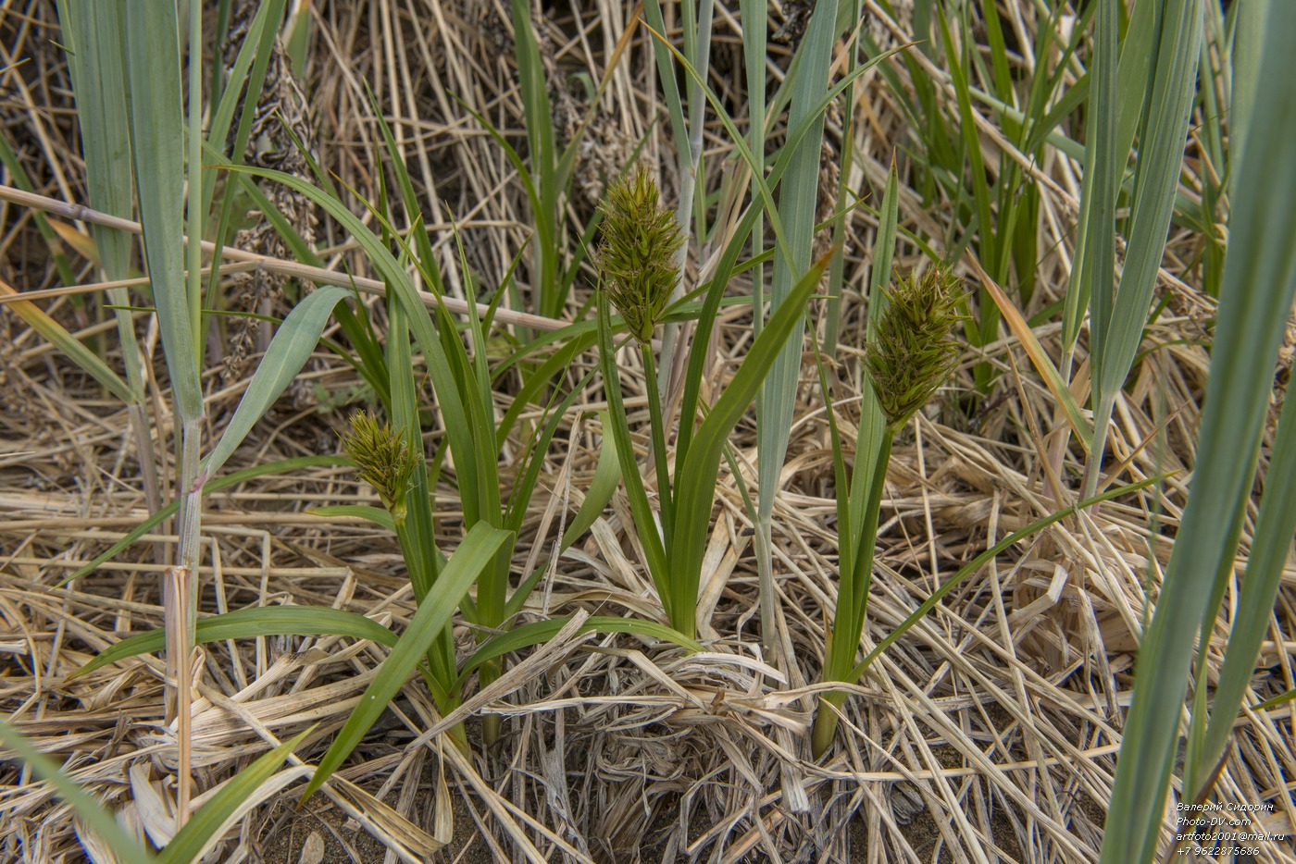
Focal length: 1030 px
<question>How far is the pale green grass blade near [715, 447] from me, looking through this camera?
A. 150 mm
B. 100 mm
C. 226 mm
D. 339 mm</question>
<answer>D. 339 mm</answer>
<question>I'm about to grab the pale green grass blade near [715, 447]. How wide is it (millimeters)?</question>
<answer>9 mm.</answer>
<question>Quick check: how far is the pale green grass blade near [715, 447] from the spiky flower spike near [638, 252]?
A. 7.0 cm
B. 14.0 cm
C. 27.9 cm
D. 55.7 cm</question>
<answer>A. 7.0 cm</answer>
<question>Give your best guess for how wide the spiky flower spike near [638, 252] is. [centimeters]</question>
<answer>2.5 cm.</answer>
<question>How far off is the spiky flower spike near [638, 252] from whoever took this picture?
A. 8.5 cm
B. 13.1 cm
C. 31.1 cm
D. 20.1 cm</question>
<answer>C. 31.1 cm</answer>
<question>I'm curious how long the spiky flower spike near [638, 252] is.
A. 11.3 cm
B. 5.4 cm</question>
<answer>B. 5.4 cm</answer>
